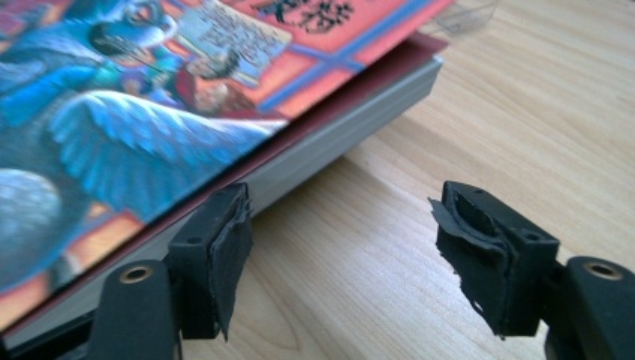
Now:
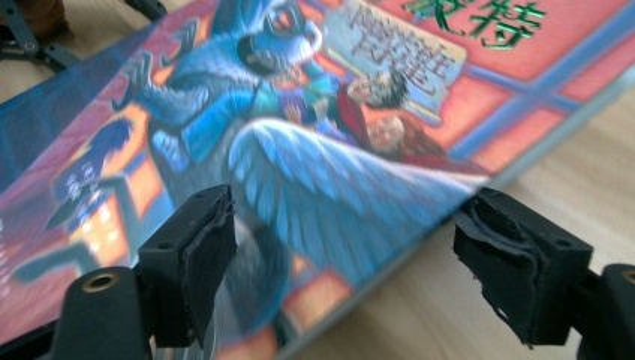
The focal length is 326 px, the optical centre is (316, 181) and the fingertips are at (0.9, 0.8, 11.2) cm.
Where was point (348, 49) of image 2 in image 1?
[197, 36]
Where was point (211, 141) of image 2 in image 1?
[34, 108]
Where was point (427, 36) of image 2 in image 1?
[265, 26]
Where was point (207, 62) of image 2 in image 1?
[50, 41]
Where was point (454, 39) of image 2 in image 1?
[285, 28]
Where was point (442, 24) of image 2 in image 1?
[279, 18]
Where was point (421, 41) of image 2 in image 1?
[259, 29]
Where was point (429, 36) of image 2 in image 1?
[266, 26]
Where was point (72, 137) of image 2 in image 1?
out of view
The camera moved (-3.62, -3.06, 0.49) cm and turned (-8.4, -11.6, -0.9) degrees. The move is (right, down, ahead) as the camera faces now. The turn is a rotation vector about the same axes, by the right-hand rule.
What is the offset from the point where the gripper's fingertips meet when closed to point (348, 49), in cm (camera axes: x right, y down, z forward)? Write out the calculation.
Match in image 1: (197, 36)
Lens distortion: small
With the camera's turn undone = (197, 36) rotated by (8.4, 11.6, 0.9) degrees = (264, -18)
Parallax in x = 264 − 348 = -84 px
Pixels from centre = 264 − 316 = -52 px
Depth = (focal length × move right − pixels from centre × move ahead) ÷ parallax = (326 × (-3.62) − (-52) × 0.49) ÷ (-84) = (-1180.12 − (-25.48)) ÷ (-84) = -1154.64 ÷ (-84) = 13.7 cm
Right of the camera = (x − centre x) × depth ÷ focal length = (348 − 316) × 13.7 ÷ 326 = 1.3 cm
Down from the camera = (y − centre y) × depth ÷ focal length = (49 − 181) × 13.7 ÷ 326 = -5.5 cm
From the fingertips = (right, down, depth) − fingertips = (1.3, -5.5, 13.7) − (0.9, 0.8, 11.2) = (0.4, -6.3, 2.5) cm
Between the fingers? no
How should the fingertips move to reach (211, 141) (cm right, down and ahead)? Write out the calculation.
Match in image 1: (34, 108)
Lens distortion: small
With the camera's turn undone = (34, 108) rotated by (8.4, 11.6, 0.9) degrees = (126, 66)
Parallax in x = 126 − 211 = -85 px
Pixels from centre = 126 − 316 = -190 px
Depth = (focal length × move right − pixels from centre × move ahead) ÷ parallax = (326 × (-3.62) − (-190) × 0.49) ÷ (-85) = (-1180.12 − (-93.1)) ÷ (-85) = -1087.02 ÷ (-85) = 12.8 cm
Right of the camera = (x − centre x) × depth ÷ focal length = (211 − 316) × 12.8 ÷ 326 = -4.1 cm
Down from the camera = (y − centre y) × depth ÷ focal length = (141 − 181) × 12.8 ÷ 326 = -1.6 cm
From the fingertips = (right, down, depth) − fingertips = (-4.1, -1.6, 12.8) − (0.9, 0.8, 11.2) = (-5.0, -2.4, 1.6) cm
Between the fingers? no
